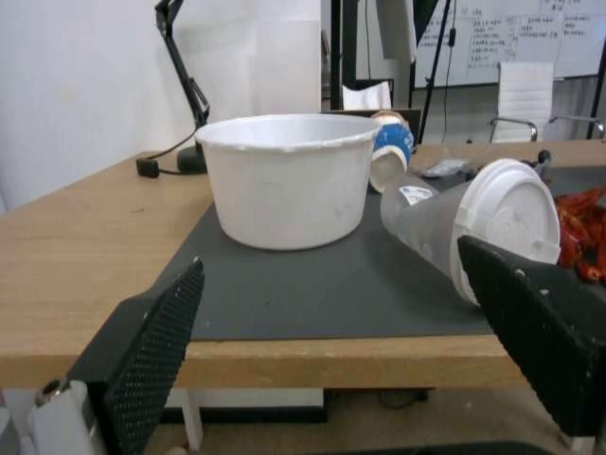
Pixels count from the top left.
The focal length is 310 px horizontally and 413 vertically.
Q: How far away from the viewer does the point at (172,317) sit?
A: around 92 mm
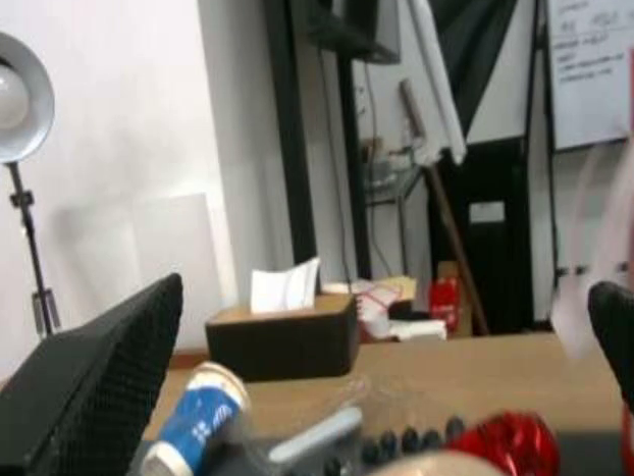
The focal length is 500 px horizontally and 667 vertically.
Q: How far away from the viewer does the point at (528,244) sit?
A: around 2571 mm
